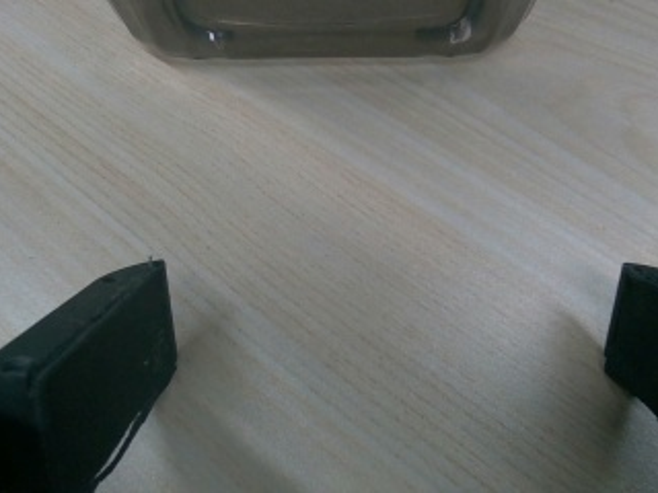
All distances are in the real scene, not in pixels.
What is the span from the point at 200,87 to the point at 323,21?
0.043 m

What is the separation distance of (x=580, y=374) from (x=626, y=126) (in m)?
0.075

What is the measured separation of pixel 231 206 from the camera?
117mm

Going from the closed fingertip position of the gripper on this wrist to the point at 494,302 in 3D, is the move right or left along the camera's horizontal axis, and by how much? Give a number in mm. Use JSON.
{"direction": "right", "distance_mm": 24}

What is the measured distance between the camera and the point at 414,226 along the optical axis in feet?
0.366

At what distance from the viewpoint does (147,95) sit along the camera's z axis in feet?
0.444

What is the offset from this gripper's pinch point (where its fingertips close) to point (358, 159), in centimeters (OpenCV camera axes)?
(-0.6, -3.0, 1.0)

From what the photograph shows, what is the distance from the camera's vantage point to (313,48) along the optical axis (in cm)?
13.9

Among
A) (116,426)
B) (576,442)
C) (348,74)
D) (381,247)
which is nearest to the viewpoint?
(116,426)

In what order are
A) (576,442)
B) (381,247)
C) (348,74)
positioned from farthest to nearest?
(348,74)
(381,247)
(576,442)

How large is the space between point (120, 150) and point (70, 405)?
8.7 centimetres

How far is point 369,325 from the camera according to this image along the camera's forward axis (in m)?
0.101

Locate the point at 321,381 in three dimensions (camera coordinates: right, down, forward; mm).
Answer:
(-1, 29, 96)

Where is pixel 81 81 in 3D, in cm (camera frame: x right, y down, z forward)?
(-7.6, -5.1, 13.9)

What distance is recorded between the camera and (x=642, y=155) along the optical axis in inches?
4.65

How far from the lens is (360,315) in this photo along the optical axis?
0.334 ft

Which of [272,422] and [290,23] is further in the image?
[290,23]

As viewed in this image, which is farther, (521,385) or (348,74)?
(348,74)

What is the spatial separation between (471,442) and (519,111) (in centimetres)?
9.1

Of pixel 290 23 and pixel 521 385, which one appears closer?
pixel 521 385

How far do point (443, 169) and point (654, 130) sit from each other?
0.063 metres

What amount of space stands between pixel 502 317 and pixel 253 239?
0.203ft

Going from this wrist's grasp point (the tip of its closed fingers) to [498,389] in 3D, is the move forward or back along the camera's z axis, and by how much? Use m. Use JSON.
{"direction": "back", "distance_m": 0.019}

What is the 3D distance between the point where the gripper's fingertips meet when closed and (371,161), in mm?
31

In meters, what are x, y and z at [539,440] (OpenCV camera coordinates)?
(0.043, 0.039, 0.088)

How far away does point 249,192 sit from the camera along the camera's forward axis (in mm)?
118

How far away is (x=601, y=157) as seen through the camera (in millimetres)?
118
